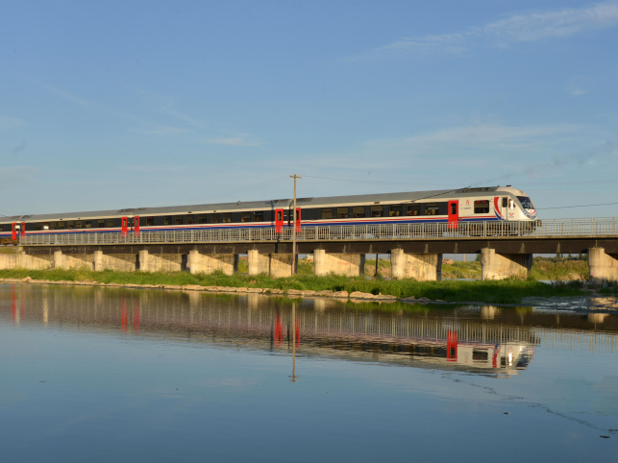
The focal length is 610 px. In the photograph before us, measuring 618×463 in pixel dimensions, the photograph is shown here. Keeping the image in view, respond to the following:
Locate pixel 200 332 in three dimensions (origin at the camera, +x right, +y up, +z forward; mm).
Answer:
(-4303, -4016, 24142)

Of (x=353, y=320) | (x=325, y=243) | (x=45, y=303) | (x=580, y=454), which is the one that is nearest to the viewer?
(x=580, y=454)

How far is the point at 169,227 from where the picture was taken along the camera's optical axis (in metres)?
70.0

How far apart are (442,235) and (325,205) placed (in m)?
12.4

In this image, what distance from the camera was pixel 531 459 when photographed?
9.19 metres

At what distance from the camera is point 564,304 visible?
37.1m

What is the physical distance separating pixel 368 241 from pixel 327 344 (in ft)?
108

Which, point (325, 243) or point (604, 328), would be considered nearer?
point (604, 328)

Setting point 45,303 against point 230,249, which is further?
point 230,249

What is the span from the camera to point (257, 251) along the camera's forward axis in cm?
6048

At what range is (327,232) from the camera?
57.3 m

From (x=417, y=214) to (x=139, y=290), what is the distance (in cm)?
2574

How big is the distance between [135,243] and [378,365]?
58.1m

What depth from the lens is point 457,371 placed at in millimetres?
16053

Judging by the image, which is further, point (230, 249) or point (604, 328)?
point (230, 249)

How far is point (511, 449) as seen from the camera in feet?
31.8

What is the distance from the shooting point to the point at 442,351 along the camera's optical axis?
19.4m

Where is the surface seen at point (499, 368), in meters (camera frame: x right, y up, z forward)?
(5.10, -3.67, 16.51)

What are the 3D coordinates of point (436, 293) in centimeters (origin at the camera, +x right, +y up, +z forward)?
(888, -431, 4268)

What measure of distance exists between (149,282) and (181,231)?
336 inches

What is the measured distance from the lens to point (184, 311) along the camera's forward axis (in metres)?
33.3

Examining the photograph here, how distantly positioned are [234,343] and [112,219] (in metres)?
58.7

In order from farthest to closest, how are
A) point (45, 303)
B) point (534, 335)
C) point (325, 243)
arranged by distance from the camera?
point (325, 243), point (45, 303), point (534, 335)
